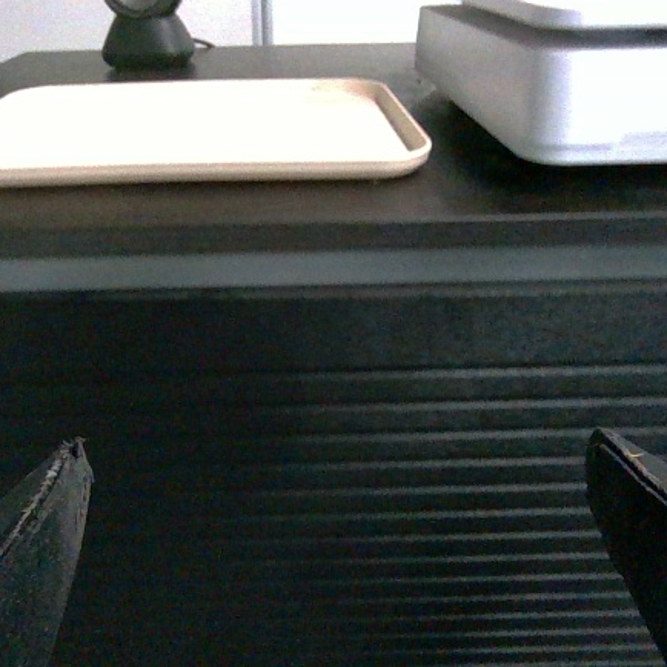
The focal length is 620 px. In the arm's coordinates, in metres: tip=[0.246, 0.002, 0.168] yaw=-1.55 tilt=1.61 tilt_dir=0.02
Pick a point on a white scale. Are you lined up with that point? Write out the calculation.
White scale: pixel (621, 66)
Spot straight below the gripper: (324, 635)
Error right in the image: about 0.149 m
Error up in the image: about 0.223 m
Image right, in the arm's axes = (cos(yaw), sin(yaw)) = (cos(-1.55), sin(-1.55)) = (0.021, -1.000)
Image up, in the arm's axes = (-sin(yaw), cos(yaw)) = (1.000, 0.021)
Move = error right * image right + error up * image up = 0.149 * (0.021, -1.000) + 0.223 * (1.000, 0.021) = (0.226, -0.144) m
Target = tip + move = (0.246, 0.002) + (0.226, -0.144) = (0.472, -0.142) m
Distance to move = sqrt(0.226^2 + (-0.144)^2) = 0.268 m
Lined up (within 0.02 m)? 0.268 >= 0.02, so no
